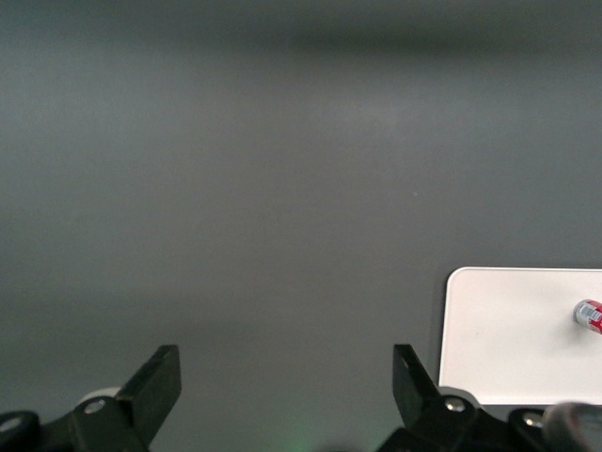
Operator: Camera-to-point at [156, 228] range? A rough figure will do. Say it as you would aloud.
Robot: Sixty-one centimetres.
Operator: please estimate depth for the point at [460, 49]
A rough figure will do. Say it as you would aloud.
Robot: Sixty centimetres.
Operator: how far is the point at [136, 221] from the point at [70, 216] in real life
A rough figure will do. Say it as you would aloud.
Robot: Eleven centimetres.
